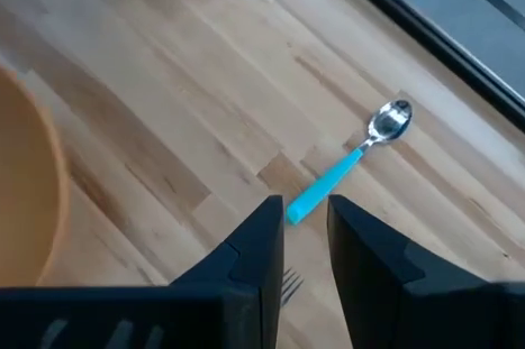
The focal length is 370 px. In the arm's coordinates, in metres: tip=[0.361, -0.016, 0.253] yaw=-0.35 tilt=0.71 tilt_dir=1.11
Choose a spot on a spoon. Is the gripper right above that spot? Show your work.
Spoon: at (351, 165)
Going straight down, the gripper lands at: (259, 257)
Error right in the picture ~ 0.098 m
Error up in the picture ~ 0.099 m
Picture right, in the arm's axes = (cos(yaw), sin(yaw)) = (cos(-0.35), sin(-0.35)) = (0.939, -0.343)
Picture up, in the arm's axes = (-sin(yaw), cos(yaw)) = (0.343, 0.939)
Move = error right * picture right + error up * picture up = 0.098 * (0.939, -0.343) + 0.099 * (0.343, 0.939) = (0.126, 0.059) m
Goal = tip + move = (0.361, -0.016) + (0.126, 0.059) = (0.487, 0.043) m
Length of the move = sqrt(0.126**2 + 0.059**2) = 0.139 m
Lined up (within 0.02 m)? 0.139 >= 0.02, so no
